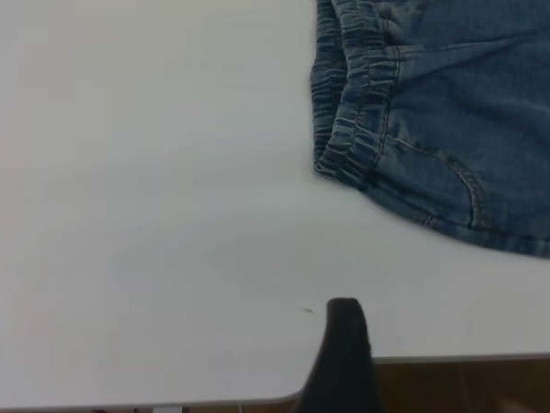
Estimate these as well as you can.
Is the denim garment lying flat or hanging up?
It is lying flat on the white surface.
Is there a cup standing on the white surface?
No, there isn't.
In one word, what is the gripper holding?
Nothing
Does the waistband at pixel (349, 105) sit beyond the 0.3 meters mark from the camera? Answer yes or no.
yes
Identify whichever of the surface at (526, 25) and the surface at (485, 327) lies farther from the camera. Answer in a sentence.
In this photo, of the surface at (526, 25) and the surface at (485, 327), the more distant one is the surface at (526, 25).
